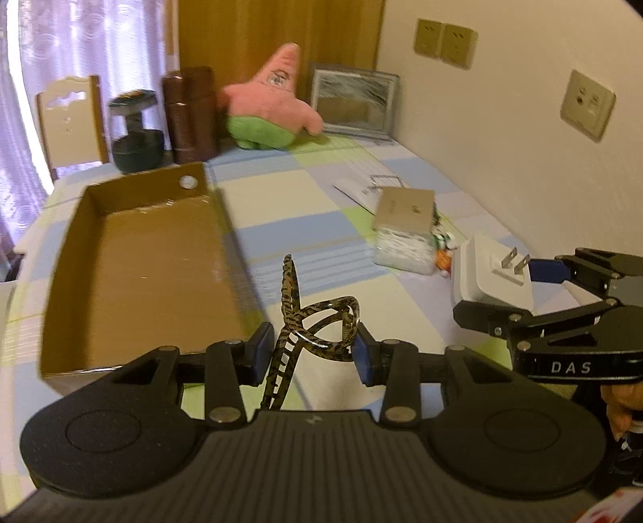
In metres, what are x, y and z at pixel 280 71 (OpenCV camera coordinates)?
(-0.070, -0.393, 0.553)

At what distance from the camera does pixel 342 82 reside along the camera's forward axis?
0.630 meters

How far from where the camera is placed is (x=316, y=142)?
2.159ft

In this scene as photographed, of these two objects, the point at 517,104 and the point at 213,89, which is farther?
the point at 213,89

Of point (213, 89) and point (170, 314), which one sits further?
point (213, 89)

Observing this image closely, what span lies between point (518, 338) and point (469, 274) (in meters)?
0.062

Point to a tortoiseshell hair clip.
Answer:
(318,322)

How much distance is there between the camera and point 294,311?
15.2 centimetres

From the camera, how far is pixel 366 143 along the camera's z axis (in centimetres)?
68.4

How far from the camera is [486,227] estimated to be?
18.98 inches

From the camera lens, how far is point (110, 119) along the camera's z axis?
439mm

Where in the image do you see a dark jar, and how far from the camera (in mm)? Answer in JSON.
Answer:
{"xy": [137, 133], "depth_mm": 487}

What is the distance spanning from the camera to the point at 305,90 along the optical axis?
66.0 centimetres

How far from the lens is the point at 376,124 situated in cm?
67.3

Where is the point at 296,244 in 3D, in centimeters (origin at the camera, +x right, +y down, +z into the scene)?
(-2.4, -1.5, 41.5)

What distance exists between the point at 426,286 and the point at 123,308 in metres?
0.386

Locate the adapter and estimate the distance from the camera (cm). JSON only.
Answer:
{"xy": [494, 278], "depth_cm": 17.2}

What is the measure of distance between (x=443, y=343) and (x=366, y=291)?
0.115 meters

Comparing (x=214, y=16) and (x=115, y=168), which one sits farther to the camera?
(x=115, y=168)

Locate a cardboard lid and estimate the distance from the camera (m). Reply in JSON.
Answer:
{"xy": [406, 229], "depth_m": 0.419}

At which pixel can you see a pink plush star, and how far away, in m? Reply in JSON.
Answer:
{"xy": [273, 105], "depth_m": 0.537}

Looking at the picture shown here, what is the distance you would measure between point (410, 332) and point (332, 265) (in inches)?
5.22

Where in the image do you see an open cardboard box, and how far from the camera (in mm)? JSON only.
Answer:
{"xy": [137, 258], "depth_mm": 367}
